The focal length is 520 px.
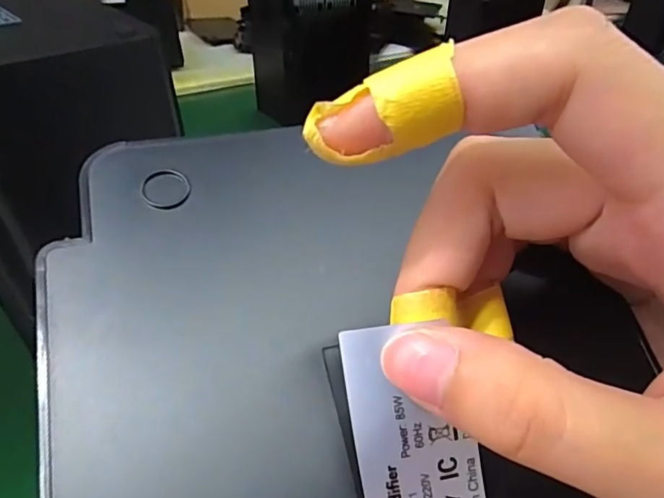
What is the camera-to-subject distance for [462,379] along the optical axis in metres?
0.085

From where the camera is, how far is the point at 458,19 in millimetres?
1267

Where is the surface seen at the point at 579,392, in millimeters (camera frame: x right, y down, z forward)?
(41, 24, 79)

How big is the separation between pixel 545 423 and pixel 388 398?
1.28 inches

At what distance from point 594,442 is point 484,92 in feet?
0.187

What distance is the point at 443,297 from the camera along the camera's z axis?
10.0 cm

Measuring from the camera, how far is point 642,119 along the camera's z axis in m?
0.074

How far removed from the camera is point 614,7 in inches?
64.52

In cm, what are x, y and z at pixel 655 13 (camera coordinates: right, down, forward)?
(92.7, -65.9, 144.5)

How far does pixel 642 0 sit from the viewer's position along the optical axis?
4.808 ft

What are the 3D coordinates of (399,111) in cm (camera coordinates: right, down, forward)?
(1.1, -2.0, 8.2)

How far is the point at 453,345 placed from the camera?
0.089 m

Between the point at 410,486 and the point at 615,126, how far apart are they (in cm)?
7.7

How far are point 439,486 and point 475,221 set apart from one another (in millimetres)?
55

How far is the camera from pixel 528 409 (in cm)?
7.7

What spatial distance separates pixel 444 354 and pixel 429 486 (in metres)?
0.032

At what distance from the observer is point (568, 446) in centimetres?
7.5

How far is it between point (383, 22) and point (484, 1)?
0.390m
